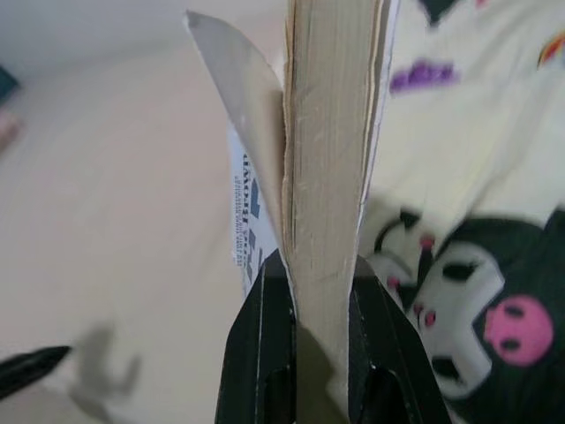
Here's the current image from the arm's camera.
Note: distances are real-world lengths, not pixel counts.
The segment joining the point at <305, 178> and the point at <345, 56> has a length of 1.0 inches.
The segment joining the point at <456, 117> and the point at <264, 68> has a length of 12.4 inches.
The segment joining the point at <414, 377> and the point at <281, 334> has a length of 1.0 inches.
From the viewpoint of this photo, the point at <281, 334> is 2.6 inches away.
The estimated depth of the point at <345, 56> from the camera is 2.7 inches.
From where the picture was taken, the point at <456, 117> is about 13.6 inches away.
